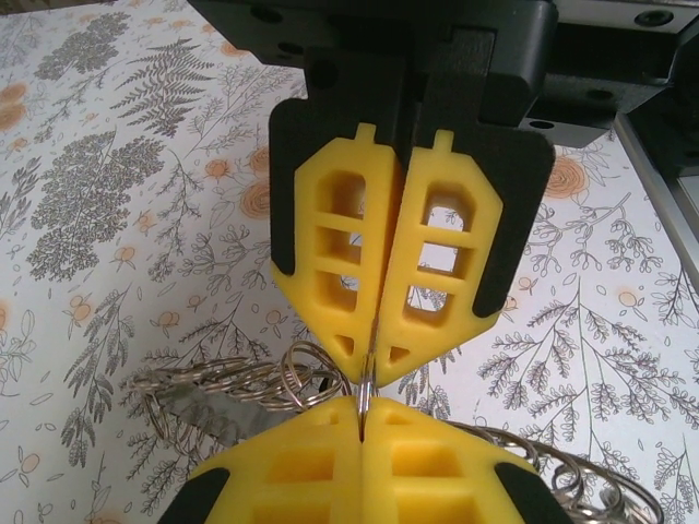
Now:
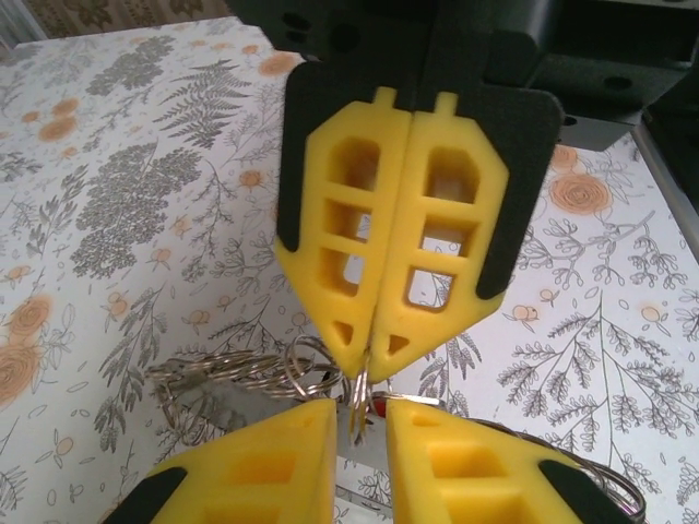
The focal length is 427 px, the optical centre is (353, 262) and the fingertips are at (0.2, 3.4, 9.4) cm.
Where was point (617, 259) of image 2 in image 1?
[594, 243]
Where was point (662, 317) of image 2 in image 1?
[639, 301]
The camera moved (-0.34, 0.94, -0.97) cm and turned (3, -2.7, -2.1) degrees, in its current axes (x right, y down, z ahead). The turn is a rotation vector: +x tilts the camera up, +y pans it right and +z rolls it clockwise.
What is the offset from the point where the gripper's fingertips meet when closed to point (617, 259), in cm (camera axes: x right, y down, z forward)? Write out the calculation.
Match in image 1: (594, 243)
Lens distortion: small
With the camera's turn undone = (594, 243) rotated by (-3, 2.7, 2.1) degrees = (621, 275)
Parallax in y = 275 - 259 = 16 px
Pixels from centre = 275 - 262 = 13 px
Depth = (focal length * move down - pixels from centre * move ahead) / parallax = (427 * 0.94 - 13 * (-0.97)) / 16 = (401.38 - (-12.61)) / 16 = 413.99 / 16 = 25.9 cm
Right of the camera: about 16.2 cm
Down from the camera: about -0.2 cm
From the fingertips = (right, down, depth) - fingertips = (16.2, -0.2, 25.9) - (0.2, 3.4, 9.4) = (16.0, -3.6, 16.5) cm
Would the fingertips close on that exact spot? no
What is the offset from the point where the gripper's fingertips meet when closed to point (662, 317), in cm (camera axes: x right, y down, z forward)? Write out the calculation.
Match in image 1: (639, 301)
Lens distortion: small
With the camera's turn undone = (639, 301) rotated by (-3, 2.7, 2.1) degrees = (669, 337)
Parallax in y = 337 - 317 = 20 px
Pixels from centre = 337 - 262 = 75 px
Depth = (focal length * move down - pixels from centre * move ahead) / parallax = (427 * 0.94 - 75 * (-0.97)) / 20 = (401.38 - (-72.75)) / 20 = 474.13 / 20 = 23.7 cm
Right of the camera: about 17.4 cm
Down from the camera: about 3.1 cm
From the fingertips = (right, down, depth) - fingertips = (17.4, 3.1, 23.7) - (0.2, 3.4, 9.4) = (17.2, -0.3, 14.3) cm
Would the fingertips close on that exact spot? no
